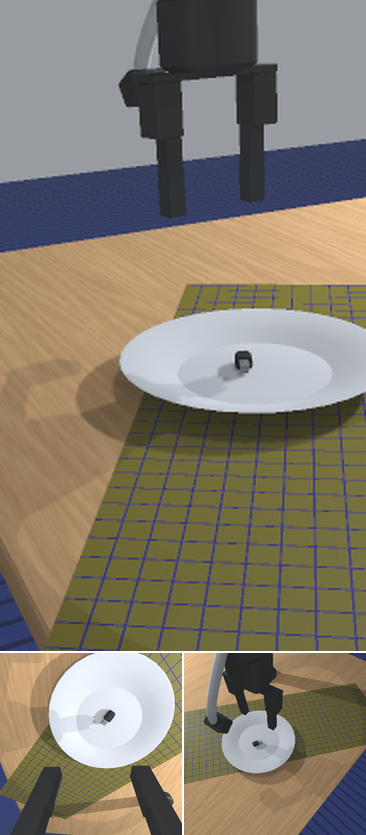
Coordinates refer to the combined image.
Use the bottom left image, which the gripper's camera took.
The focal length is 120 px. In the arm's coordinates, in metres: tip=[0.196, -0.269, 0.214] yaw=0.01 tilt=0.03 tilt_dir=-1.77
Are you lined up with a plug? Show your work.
Plug: at (108, 717)
Spot straight below the gripper: (95, 715)
Error right in the picture ≈ 0.025 m
Error up in the picture ≈ -0.001 m
Picture right, in the arm's axes = (cos(yaw), sin(yaw)) = (cos(0.01), sin(0.01)) = (1.000, 0.010)
Picture up, in the arm's axes = (-sin(yaw), cos(yaw)) = (-0.010, 1.000)
Move = error right × picture right + error up × picture up = 0.025 × (1.000, 0.010) + (-0.001) × (-0.010, 1.000) = (0.025, -0.001) m
New position = tip + move = (0.196, -0.269) + (0.025, -0.001) = (0.221, -0.270) m
Length of the move = √(0.025² + (-0.001)²) = 0.025 m
Lined up (within 0.02 m)? 0.025 ≥ 0.02, so no
